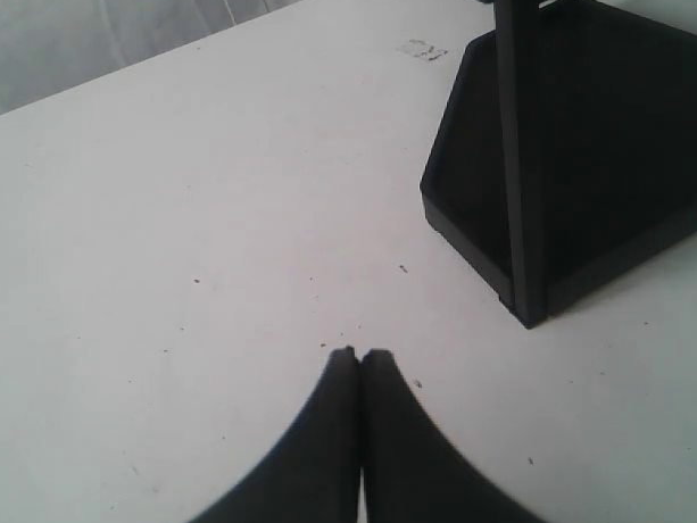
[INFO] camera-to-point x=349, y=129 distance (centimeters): 48.1
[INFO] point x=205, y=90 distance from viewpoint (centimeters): 61.4
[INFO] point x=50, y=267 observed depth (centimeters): 44.2
